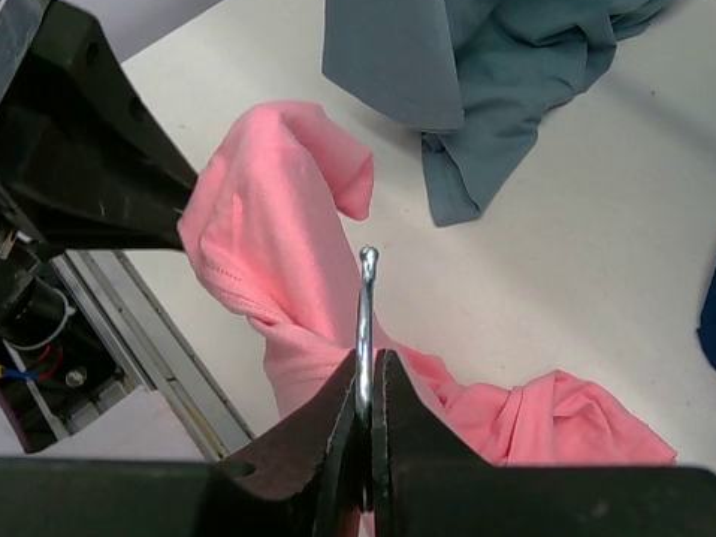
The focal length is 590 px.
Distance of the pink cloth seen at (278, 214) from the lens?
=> approx. 221 millimetres
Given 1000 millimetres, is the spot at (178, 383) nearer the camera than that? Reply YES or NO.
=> YES
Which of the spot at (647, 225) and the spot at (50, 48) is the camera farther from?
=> the spot at (647, 225)
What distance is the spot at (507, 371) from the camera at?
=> approx. 489 millimetres
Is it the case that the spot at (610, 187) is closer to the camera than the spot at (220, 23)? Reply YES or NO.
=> YES
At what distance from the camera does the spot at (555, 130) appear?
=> approx. 607 millimetres
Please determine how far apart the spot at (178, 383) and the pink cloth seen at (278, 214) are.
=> approx. 375 millimetres
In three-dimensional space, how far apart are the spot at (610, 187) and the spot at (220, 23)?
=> approx. 538 millimetres
